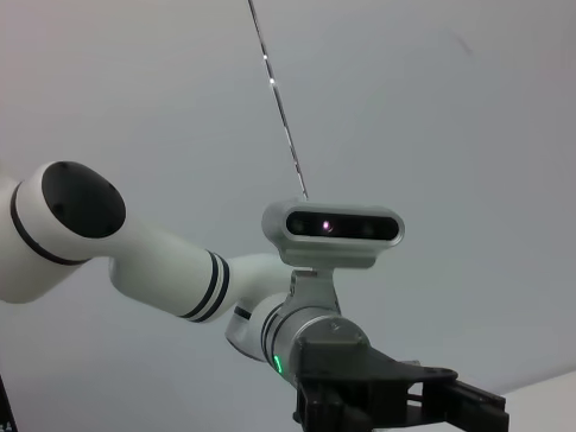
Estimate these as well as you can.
Q: So is the spot at 473,199 further from the camera than 16 in, would you say?
A: yep
Q: Compare the depth of the spot at 57,173 and the spot at 550,272. Which is farther?
A: spot at 550,272
Q: How far into the scene is the spot at 356,137, counting from the camera, in inches? Number only.
A: 35.0
Q: The spot at 526,208 from the spot at 552,166, distance, in inches? Number only.
A: 2.4
Q: I need the actual distance from the spot at 473,199 to the spot at 550,272, not the on-screen one. Measure in inches. Number only.
A: 5.5
